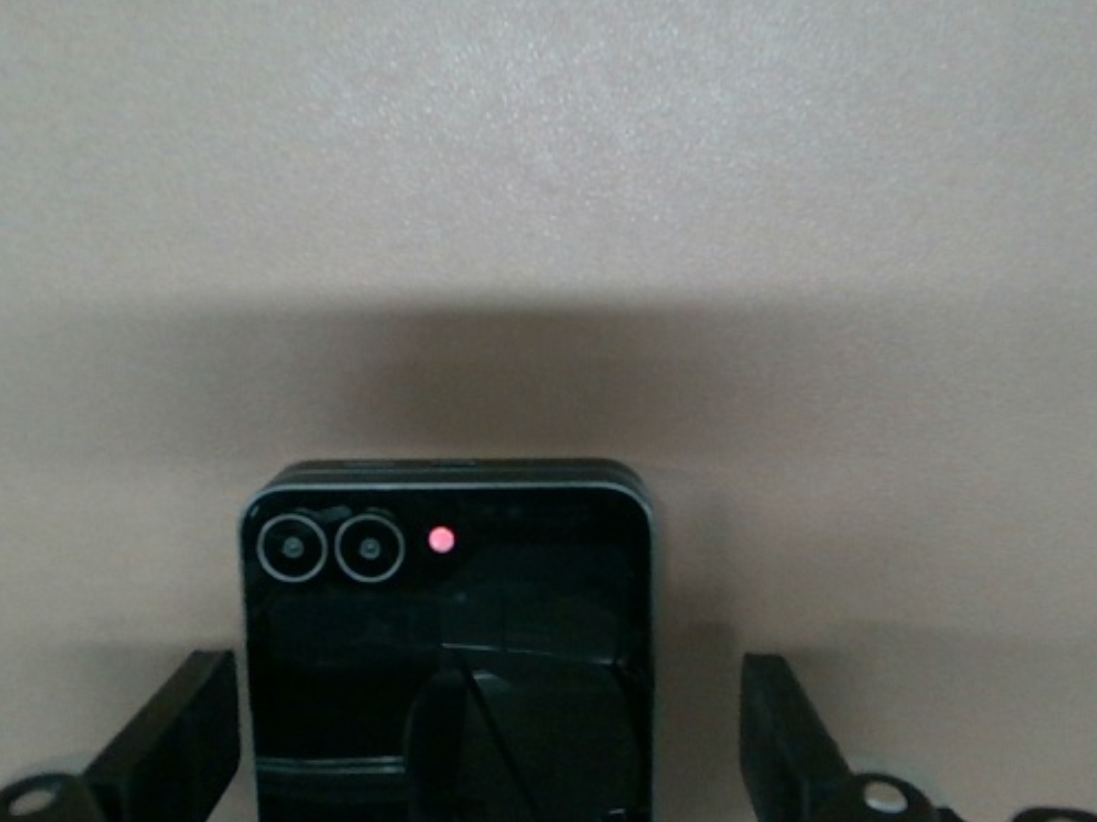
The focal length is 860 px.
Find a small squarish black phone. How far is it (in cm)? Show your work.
Location: (450, 662)
Edge pixels: (247, 664), (655, 664)
Size in the image = 655 - 247 = 408 px
Real size ~ 6.6 cm
Distance from the camera = focal length * real size / size in the image = 860 * 6.6 / 408 = 13.9 cm
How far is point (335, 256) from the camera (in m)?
0.149
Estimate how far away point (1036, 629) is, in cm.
15.7
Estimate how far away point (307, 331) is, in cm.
15.1
